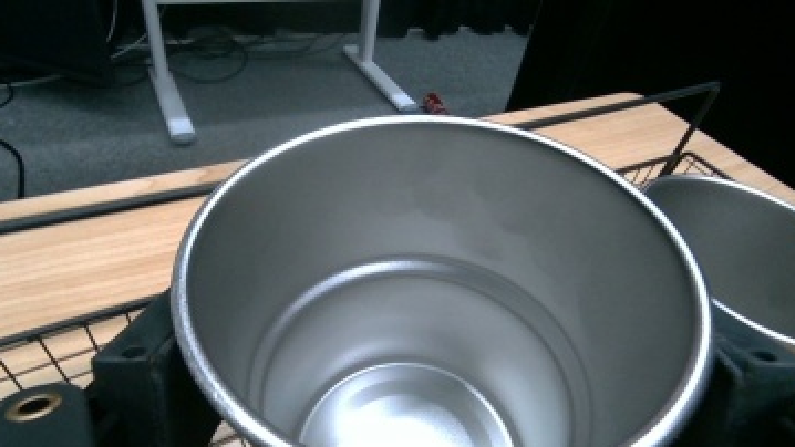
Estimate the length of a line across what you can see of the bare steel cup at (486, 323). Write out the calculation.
True size ≈ 7.3 cm
Opposite edges: (173, 323), (709, 323)
Size in the image = 709 - 173 = 536 px
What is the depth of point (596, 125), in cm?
45.6
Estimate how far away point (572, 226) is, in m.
0.093
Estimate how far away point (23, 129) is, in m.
1.342
